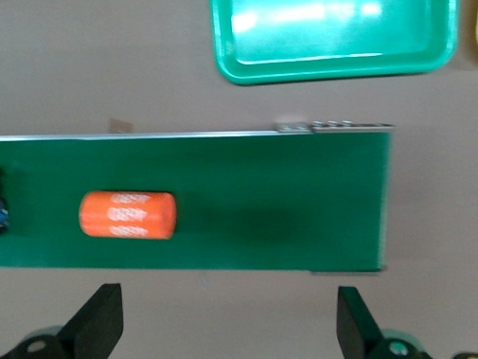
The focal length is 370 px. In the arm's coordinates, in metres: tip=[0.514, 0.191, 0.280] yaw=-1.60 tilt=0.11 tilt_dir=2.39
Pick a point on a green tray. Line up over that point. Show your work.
Green tray: at (270, 199)
Spot straight below the gripper: (260, 178)
Gap right in the picture ~ 0.011 m
Gap up in the picture ~ -0.022 m
Picture right, in the arm's axes = (cos(yaw), sin(yaw)) = (cos(-1.60), sin(-1.60)) = (-0.029, -1.000)
Picture up, in the arm's axes = (-sin(yaw), cos(yaw)) = (1.000, -0.029)
Move = gap right * picture right + gap up * picture up = 0.011 * (-0.029, -1.000) + (-0.022) * (1.000, -0.029) = (-0.022, -0.010) m
Target = tip + move = (0.514, 0.191) + (-0.022, -0.010) = (0.492, 0.181) m
Length of the move = sqrt((-0.022)**2 + (-0.010)**2) = 0.024 m
Lined up before moving (within 0.02 m)? 0.024 >= 0.02, so no
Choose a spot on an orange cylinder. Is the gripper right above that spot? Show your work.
Orange cylinder: at (110, 213)
Spot straight below the gripper: (260, 178)
Gap right in the picture ~ -0.143 m
Gap up in the picture ~ -0.025 m
Picture right, in the arm's axes = (cos(yaw), sin(yaw)) = (cos(-1.60), sin(-1.60)) = (-0.029, -1.000)
Picture up, in the arm's axes = (-sin(yaw), cos(yaw)) = (1.000, -0.029)
Move = gap right * picture right + gap up * picture up = -0.143 * (-0.029, -1.000) + (-0.025) * (1.000, -0.029) = (-0.021, 0.144) m
Target = tip + move = (0.514, 0.191) + (-0.021, 0.144) = (0.493, 0.335) m
Length of the move = sqrt((-0.021)**2 + 0.144**2) = 0.146 m
Lined up (within 0.02 m)? 0.146 >= 0.02, so no
